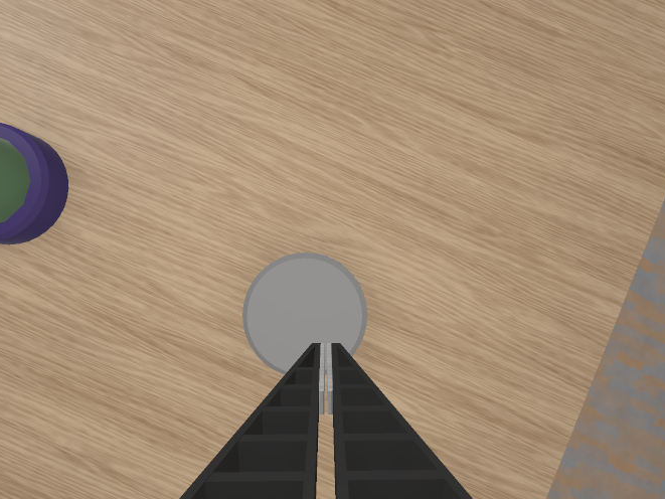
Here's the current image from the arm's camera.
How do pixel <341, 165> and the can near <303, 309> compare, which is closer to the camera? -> The can near <303, 309>.
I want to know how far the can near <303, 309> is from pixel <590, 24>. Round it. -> 13 in.
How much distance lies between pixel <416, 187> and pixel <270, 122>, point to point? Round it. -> 5 in.
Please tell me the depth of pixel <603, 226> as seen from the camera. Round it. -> 10 in.
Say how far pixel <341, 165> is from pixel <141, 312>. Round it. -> 8 in.
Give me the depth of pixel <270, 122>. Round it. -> 10 in.
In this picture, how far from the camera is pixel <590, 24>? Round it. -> 10 in.
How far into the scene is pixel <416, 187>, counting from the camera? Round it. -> 10 in.
